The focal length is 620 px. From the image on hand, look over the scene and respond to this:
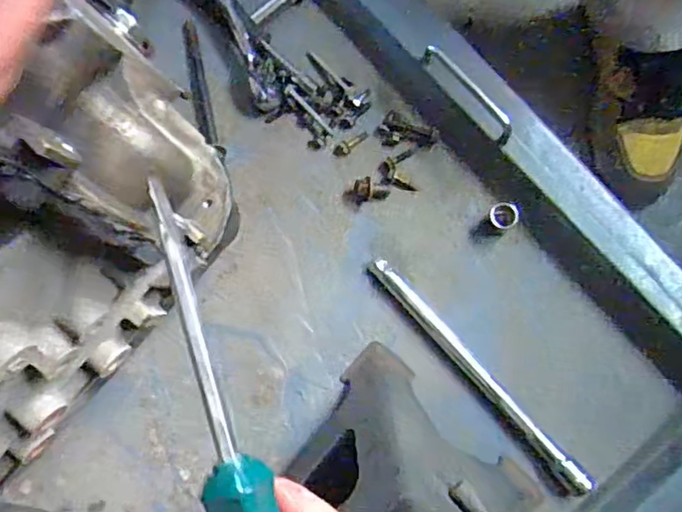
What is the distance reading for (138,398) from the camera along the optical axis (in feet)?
1.794

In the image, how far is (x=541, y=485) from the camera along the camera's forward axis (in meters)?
0.502

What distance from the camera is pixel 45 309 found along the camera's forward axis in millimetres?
302

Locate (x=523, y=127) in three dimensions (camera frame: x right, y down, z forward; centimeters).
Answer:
(17.5, -12.4, 59.9)

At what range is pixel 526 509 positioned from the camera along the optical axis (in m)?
0.501

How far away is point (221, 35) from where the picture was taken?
58.0 cm

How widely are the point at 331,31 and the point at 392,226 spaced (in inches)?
7.73

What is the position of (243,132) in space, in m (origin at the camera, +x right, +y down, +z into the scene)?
(-0.091, -0.115, 0.578)

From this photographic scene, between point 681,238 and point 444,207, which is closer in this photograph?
point 444,207

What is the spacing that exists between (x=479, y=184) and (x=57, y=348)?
37.4 cm

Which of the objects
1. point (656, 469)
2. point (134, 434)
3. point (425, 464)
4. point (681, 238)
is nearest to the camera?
point (425, 464)

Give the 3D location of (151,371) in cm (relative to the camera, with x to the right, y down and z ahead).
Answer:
(-16.7, 10.2, 54.7)

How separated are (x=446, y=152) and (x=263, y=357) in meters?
0.245

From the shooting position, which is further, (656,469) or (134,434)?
(134,434)

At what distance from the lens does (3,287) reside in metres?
0.279

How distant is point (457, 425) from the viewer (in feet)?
1.739

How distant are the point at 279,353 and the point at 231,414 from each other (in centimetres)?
6.7

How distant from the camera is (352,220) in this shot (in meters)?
0.569

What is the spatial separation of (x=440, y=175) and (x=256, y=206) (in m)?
0.171

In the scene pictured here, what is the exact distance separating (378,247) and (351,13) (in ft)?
0.742

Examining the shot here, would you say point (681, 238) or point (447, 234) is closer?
point (447, 234)

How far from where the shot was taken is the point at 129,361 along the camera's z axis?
550 mm

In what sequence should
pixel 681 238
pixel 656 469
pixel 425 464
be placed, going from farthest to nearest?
pixel 681 238
pixel 656 469
pixel 425 464
